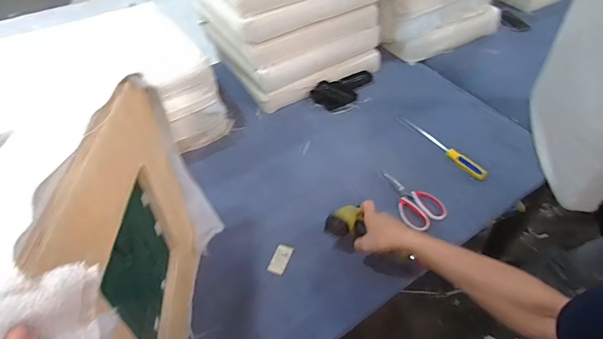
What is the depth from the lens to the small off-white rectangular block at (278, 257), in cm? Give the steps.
Edges: (287, 245), (273, 274)
Physical span across the view: about 6.9 cm
Span in the image = sqrt((287 - 273)^2 + (274 - 245)^2) = 32 px
Focal length: about 360 px
Depth = focal length * physical span / span in the image = 360 * 6.9 / 32 = 77.6 cm
